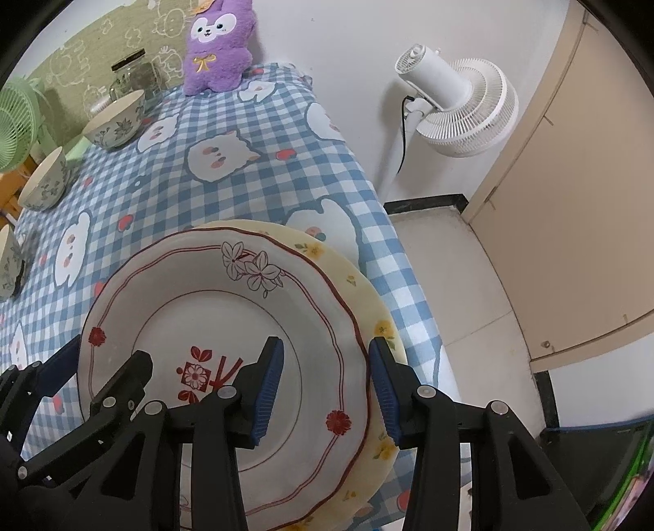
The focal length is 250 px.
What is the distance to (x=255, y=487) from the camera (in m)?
0.099

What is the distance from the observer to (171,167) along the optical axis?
239 mm

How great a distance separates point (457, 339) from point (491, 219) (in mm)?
588

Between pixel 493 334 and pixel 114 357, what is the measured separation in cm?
121.5

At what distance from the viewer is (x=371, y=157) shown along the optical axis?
769 mm

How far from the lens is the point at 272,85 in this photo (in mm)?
317

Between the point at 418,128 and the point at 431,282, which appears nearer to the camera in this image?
the point at 418,128

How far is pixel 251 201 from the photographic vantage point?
21.6 cm

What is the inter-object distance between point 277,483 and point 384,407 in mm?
78

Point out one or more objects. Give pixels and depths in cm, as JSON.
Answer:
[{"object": "pale yellow plate", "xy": [359, 286], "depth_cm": 14.1}, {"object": "white fan", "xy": [453, 105], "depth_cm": 39.6}]

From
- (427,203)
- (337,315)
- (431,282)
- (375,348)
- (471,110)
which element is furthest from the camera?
(427,203)

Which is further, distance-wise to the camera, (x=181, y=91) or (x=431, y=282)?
(x=431, y=282)

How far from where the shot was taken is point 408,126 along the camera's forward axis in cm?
48.5

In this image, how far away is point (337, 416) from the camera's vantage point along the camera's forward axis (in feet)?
0.375

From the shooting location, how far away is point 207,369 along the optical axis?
0.130 metres

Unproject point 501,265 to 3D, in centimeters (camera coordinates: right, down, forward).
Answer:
(84.9, -7.2, 99.6)

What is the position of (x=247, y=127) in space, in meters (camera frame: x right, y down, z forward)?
(-0.101, -0.199, 0.272)

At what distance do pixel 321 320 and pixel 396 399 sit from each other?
6.4cm
